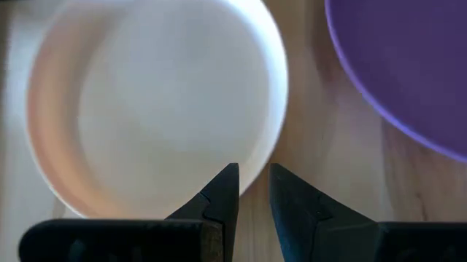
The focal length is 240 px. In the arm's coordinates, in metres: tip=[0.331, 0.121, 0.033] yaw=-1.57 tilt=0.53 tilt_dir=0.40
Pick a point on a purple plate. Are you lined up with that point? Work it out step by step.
Purple plate: pixel (408, 65)
Going straight down, the gripper lands at: (263, 171)
Error right in the picture ~ 0.086 m
Error up in the picture ~ 0.061 m
Picture right, in the arm's axes = (cos(yaw), sin(yaw)) = (cos(-1.57), sin(-1.57)) = (0.001, -1.000)
Picture up, in the arm's axes = (-sin(yaw), cos(yaw)) = (1.000, 0.001)
Move = error right * picture right + error up * picture up = 0.086 * (0.001, -1.000) + 0.061 * (1.000, 0.001) = (0.061, -0.086) m
Goal = tip + move = (0.331, 0.121) + (0.061, -0.086) = (0.392, 0.035) m
Distance to move = sqrt(0.061**2 + (-0.086)**2) = 0.105 m
Lined up (within 0.02 m)? 0.105 >= 0.02, so no
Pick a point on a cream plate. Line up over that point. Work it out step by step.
Cream plate: pixel (161, 102)
Going straight down, the gripper lands at: (263, 171)
Error right in the picture ~ -0.076 m
Error up in the picture ~ 0.050 m
Picture right, in the arm's axes = (cos(yaw), sin(yaw)) = (cos(-1.57), sin(-1.57)) = (0.001, -1.000)
Picture up, in the arm's axes = (-sin(yaw), cos(yaw)) = (1.000, 0.001)
Move = error right * picture right + error up * picture up = -0.076 * (0.001, -1.000) + 0.050 * (1.000, 0.001) = (0.050, 0.076) m
Goal = tip + move = (0.331, 0.121) + (0.050, 0.076) = (0.381, 0.197) m
Distance to move = sqrt(0.050**2 + 0.076**2) = 0.091 m
Lined up before the move (within 0.02 m)? 0.091 >= 0.02, so no
